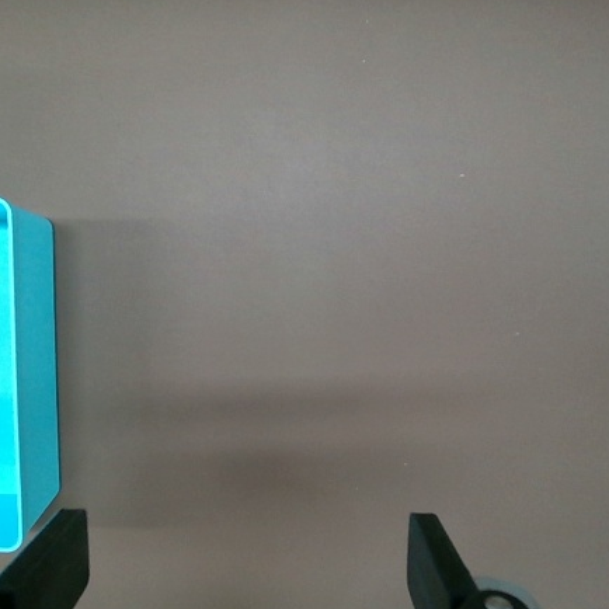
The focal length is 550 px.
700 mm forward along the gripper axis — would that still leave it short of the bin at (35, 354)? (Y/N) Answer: N
